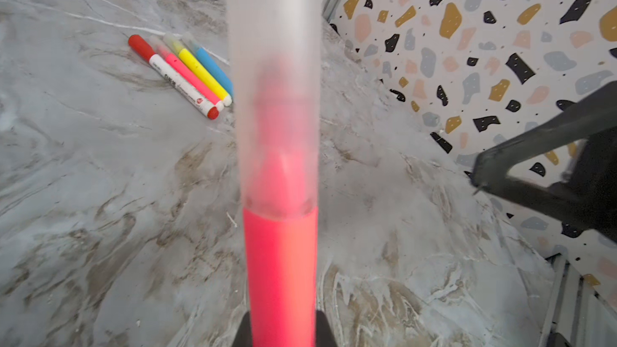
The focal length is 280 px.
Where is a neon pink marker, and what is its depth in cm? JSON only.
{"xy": [275, 30], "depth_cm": 4.2}
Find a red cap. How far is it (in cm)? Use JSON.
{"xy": [143, 49], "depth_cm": 35.8}
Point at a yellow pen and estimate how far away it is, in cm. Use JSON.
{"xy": [174, 44], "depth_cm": 39.3}
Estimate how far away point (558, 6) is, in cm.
47.9
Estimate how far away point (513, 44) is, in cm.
53.0
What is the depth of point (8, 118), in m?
0.250
